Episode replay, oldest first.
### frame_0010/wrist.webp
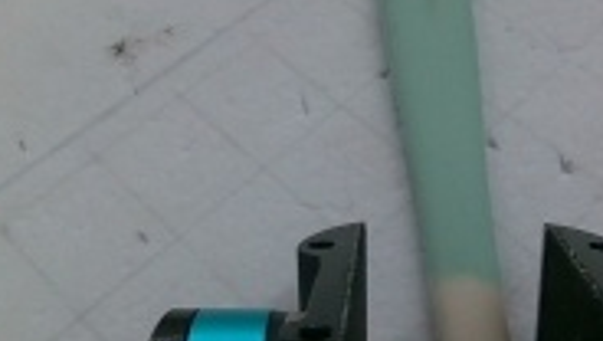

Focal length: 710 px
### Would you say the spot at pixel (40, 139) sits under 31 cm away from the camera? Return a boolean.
True

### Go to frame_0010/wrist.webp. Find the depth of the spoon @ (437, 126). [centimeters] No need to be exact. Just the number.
13

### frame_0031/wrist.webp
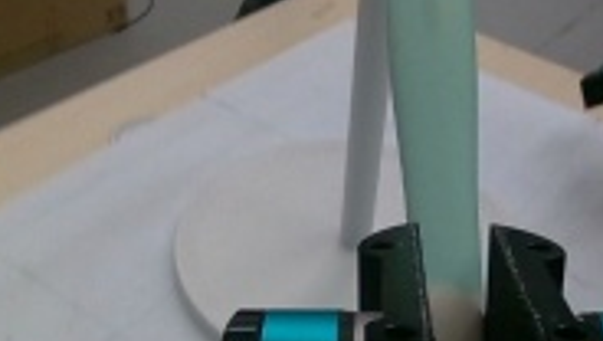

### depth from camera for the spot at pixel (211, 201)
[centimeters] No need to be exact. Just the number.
45

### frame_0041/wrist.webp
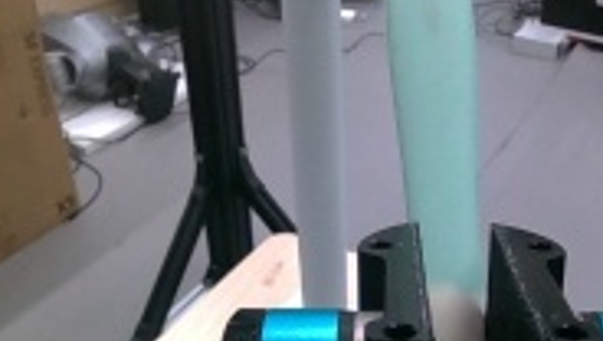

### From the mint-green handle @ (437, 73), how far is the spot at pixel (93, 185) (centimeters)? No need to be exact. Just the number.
217

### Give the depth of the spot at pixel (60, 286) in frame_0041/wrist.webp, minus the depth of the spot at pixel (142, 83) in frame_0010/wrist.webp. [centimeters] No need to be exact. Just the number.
163

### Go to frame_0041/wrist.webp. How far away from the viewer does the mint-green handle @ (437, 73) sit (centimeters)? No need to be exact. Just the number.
13

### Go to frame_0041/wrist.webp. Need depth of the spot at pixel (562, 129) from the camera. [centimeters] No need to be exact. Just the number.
242

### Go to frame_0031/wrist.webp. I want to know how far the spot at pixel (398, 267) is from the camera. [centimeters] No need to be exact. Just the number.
9

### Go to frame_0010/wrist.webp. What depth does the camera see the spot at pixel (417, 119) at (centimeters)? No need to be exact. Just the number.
13

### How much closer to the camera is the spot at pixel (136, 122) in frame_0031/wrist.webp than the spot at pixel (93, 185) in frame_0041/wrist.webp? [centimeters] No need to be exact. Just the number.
164

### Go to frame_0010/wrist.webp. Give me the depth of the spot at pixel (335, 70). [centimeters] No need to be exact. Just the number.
14

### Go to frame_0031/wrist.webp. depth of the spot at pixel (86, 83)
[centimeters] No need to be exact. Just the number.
182

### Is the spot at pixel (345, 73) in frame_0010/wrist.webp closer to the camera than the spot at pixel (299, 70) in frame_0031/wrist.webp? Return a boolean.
True

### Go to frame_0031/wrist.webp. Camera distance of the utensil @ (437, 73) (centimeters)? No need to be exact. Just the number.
13

